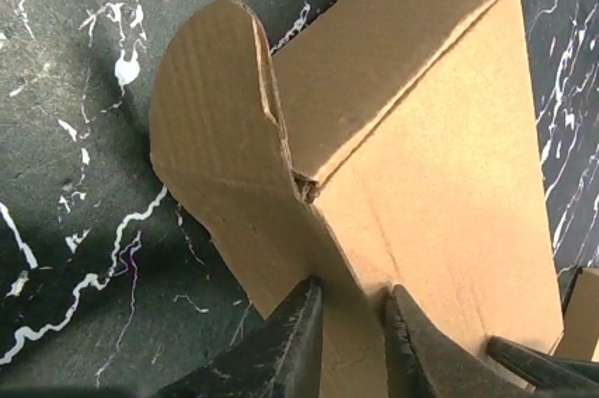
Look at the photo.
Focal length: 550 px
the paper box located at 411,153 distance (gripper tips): 4.2cm.
